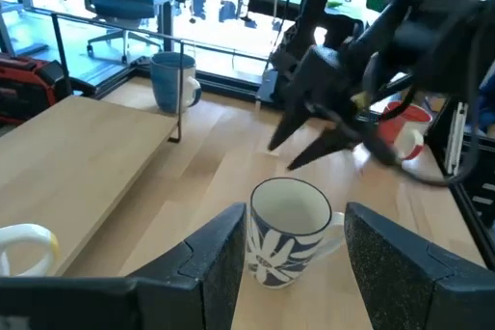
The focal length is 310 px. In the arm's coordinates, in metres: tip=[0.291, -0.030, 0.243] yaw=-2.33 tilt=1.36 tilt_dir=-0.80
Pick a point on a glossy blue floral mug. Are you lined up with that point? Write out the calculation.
Glossy blue floral mug: at (292, 218)
Where the gripper would land, going straight down: below the image
Gap right in the image ≈ 0.045 m
Gap up in the image ≈ 0.161 m
Image right, in the arm's axes = (cos(yaw), sin(yaw)) = (cos(-2.33), sin(-2.33)) = (-0.688, -0.725)
Image up, in the arm's axes = (-sin(yaw), cos(yaw)) = (0.725, -0.688)
Move = gap right · image right + gap up · image up = 0.045 · (-0.688, -0.725) + 0.161 · (0.725, -0.688) = (0.086, -0.143) m
Goal = tip + move = (0.291, -0.030) + (0.086, -0.143) = (0.377, -0.173) m
Length of the move = √(0.086² + (-0.143)²) = 0.167 m
Lined up (within 0.02 m)? 0.167 ≥ 0.02, so no
